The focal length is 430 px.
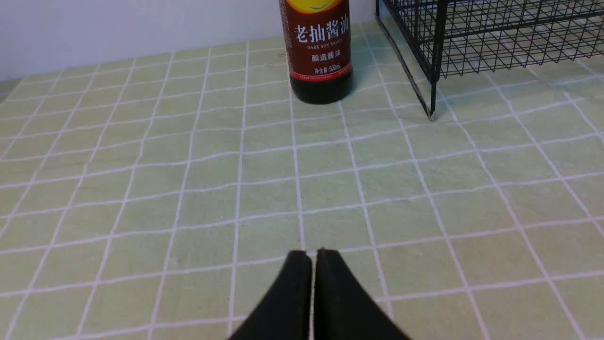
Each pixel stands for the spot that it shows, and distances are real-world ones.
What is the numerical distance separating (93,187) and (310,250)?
20.0cm

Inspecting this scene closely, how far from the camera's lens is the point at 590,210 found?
289mm

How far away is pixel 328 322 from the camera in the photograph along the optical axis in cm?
8.6

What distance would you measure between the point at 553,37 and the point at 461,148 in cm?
21.4

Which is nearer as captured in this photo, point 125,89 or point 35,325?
point 35,325

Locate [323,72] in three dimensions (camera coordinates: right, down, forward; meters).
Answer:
(0.018, -0.094, 0.389)

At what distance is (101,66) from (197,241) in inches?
13.08

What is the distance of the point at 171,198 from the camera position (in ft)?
1.115

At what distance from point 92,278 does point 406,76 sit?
13.22 inches

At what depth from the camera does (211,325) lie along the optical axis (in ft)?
0.837

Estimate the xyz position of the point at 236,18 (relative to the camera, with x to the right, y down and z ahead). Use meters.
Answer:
(-0.082, -0.191, 0.520)

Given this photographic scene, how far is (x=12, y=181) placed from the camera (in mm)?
377

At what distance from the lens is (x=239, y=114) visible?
0.417 metres

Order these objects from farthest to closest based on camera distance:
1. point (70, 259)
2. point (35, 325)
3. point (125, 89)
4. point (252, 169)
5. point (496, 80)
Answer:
point (125, 89), point (496, 80), point (252, 169), point (70, 259), point (35, 325)

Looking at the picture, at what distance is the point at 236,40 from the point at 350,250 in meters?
0.355

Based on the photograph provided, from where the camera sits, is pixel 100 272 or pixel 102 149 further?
pixel 102 149

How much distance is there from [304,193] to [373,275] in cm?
8.8

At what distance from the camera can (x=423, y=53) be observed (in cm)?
38.0

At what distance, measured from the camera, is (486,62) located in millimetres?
440

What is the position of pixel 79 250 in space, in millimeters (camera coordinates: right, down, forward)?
(-162, 55, 309)

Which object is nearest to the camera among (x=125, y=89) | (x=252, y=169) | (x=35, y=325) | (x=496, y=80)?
(x=35, y=325)

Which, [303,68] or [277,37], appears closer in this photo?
[303,68]

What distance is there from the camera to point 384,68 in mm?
453
